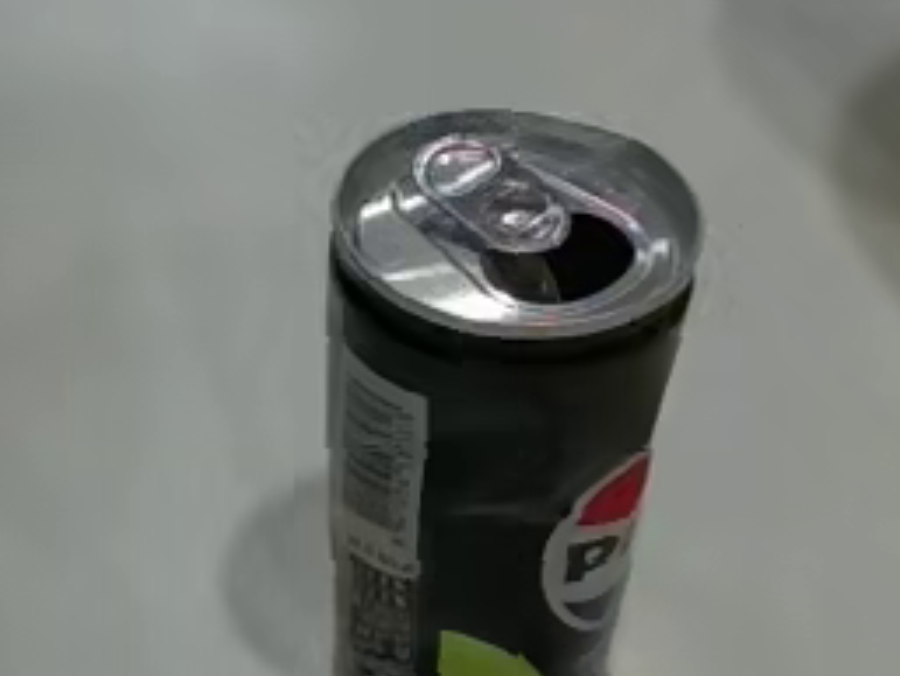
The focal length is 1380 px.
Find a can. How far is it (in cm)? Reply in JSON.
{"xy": [499, 345], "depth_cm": 17.4}
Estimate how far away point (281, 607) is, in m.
0.26
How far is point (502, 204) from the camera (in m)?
0.19
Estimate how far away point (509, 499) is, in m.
0.19
